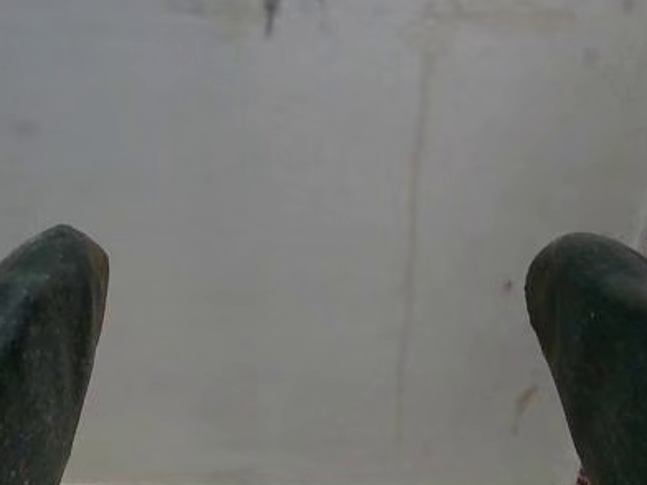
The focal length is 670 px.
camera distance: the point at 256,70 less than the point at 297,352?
Yes
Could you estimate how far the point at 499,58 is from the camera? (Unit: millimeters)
759
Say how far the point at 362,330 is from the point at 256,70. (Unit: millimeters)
375
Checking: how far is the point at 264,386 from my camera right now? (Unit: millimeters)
939
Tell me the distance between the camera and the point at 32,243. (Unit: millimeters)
87
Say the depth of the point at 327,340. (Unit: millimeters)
909
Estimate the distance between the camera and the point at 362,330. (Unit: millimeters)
907
